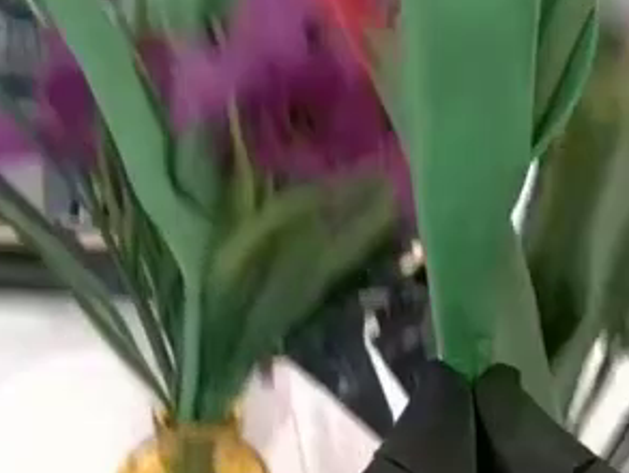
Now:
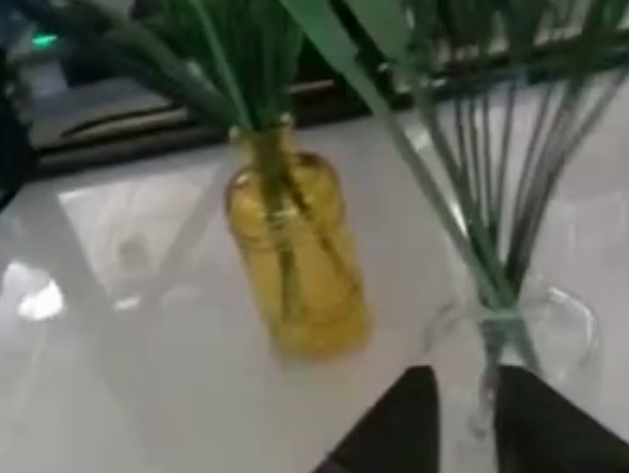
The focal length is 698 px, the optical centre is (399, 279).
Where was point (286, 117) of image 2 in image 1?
[237, 412]
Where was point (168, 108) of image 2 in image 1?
[1, 227]
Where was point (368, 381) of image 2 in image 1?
out of view
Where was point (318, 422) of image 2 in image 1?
out of view
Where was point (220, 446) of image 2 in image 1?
out of view
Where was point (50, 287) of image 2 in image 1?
out of view
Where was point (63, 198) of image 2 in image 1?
out of view
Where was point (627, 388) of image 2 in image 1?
out of view
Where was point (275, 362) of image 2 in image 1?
out of view
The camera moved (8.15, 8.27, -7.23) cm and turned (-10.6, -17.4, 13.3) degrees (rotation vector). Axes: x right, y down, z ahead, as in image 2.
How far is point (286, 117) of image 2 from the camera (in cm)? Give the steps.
Match in image 1: (237, 412)
Lens distortion: small
With the camera's turn undone = (237, 412) rotated by (10.6, 17.4, -13.3) degrees = (470, 288)
Disparity in x = 470 − 286 = 184 px
Pixels from centre = 470 − 399 = 71 px
Depth = (focal length × move right − pixels from centre × move ahead) / disparity = (698 × 8.15 − 71 × (-7.23)) / 184 = (5688.7 − (-513.33)) / 184 = 6202.03 / 184 = 33.7 cm
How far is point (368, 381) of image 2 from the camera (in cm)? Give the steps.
Match in image 1: out of view, so can't triangulate
Depth by eye ≈ 38.0 cm
